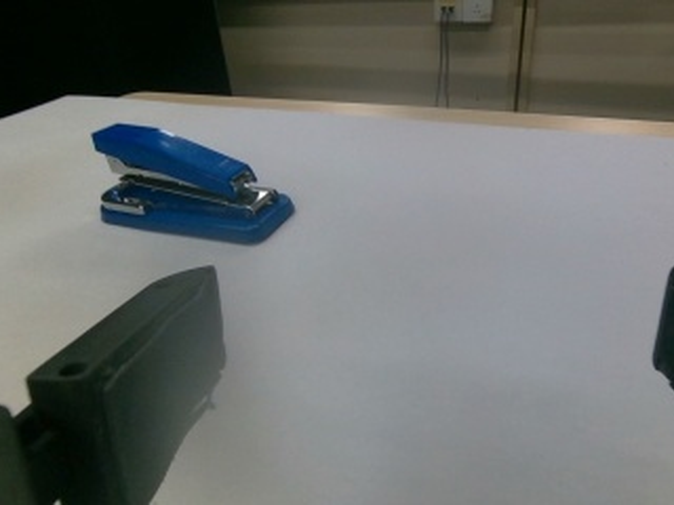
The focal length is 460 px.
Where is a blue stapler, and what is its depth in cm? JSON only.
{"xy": [186, 192], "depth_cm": 29.2}
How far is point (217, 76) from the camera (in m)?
1.321
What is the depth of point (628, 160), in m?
0.337
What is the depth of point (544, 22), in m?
1.326
